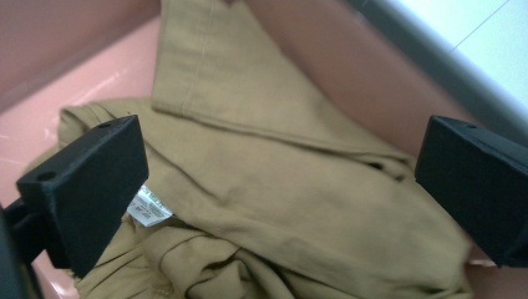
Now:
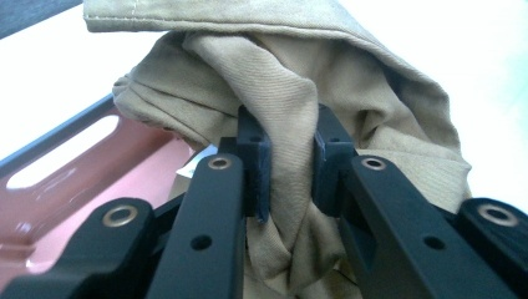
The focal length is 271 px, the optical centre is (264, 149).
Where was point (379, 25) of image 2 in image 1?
out of view
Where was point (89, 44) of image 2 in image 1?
out of view
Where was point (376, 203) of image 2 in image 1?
on the gripper
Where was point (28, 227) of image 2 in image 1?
out of view
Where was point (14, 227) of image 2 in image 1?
out of view
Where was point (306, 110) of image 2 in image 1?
out of view
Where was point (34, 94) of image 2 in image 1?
out of view
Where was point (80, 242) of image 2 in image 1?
on the gripper
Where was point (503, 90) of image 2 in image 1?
out of view
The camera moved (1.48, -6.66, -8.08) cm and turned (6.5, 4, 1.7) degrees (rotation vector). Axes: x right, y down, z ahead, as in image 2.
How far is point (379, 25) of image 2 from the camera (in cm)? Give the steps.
Same point in image 1: out of view, so can't triangulate
Depth: about 37.7 cm
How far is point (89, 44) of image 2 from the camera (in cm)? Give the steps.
Same point in image 1: out of view, so can't triangulate
Depth: about 31.4 cm
